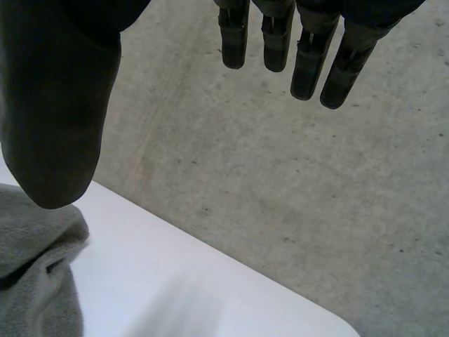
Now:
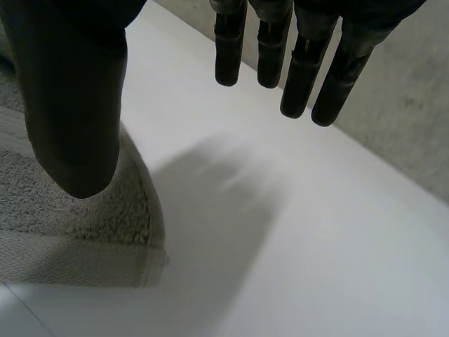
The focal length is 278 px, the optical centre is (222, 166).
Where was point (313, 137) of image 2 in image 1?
[221, 282]
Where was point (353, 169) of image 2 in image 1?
[255, 304]
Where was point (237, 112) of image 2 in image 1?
[155, 280]
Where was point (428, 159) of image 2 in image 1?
[308, 278]
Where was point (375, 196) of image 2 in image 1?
[275, 326]
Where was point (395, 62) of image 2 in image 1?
[269, 212]
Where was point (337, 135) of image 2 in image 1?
[240, 271]
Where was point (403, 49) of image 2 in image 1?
[272, 204]
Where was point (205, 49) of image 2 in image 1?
[123, 215]
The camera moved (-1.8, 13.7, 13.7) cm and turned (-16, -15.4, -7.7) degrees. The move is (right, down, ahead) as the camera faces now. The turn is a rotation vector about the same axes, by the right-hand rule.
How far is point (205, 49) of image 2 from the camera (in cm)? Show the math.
Same point in image 1: (123, 215)
Lens distortion: small
Corrected for the turn = (123, 215) rotated by (16, 15.4, 7.7) degrees = (202, 128)
Shift in y = 128 - 49 = 79 px
Pixels from centre = 128 - 166 = -38 px
Depth = (focal length * move down - pixels from centre * move ahead) / shift = (278 * 13.7 - (-38) * 13.7) / 79 = (3808.6 - (-520.6)) / 79 = 4329.2 / 79 = 54.8 cm
